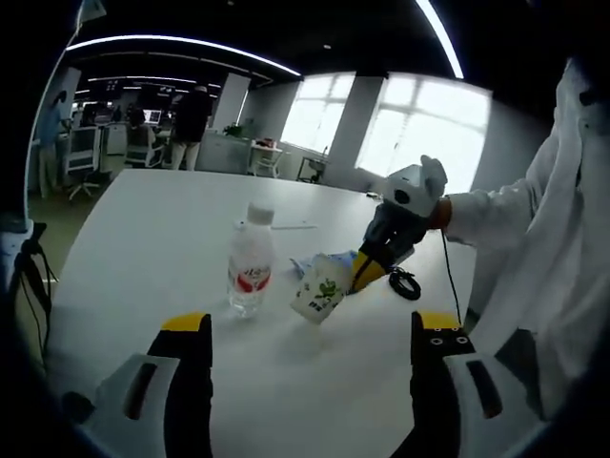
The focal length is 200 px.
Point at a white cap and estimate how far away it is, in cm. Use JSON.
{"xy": [261, 214], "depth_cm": 22.2}
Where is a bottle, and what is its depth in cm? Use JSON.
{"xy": [251, 258], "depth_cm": 23.1}
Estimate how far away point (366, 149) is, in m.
2.905
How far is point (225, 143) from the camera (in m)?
1.459
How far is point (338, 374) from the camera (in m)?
0.228
